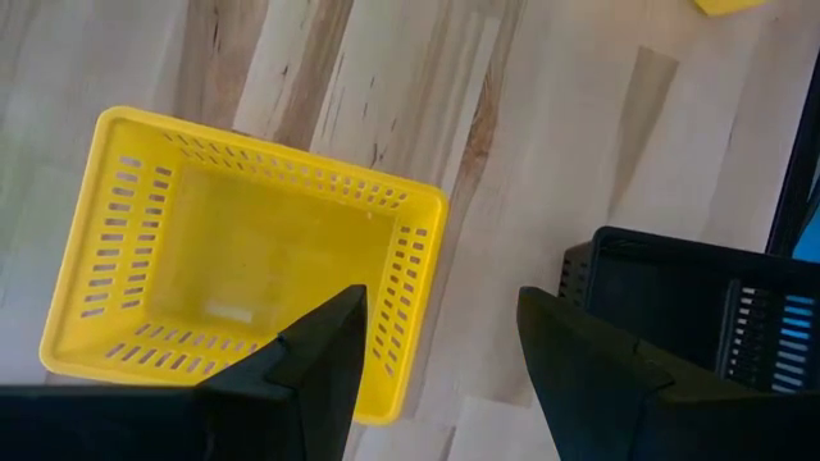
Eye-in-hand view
- the yellow basket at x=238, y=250 offset left or right of the gripper: Left 10.8cm
- the yellow basket ahead of fingertips along the tool axis: 11.9cm
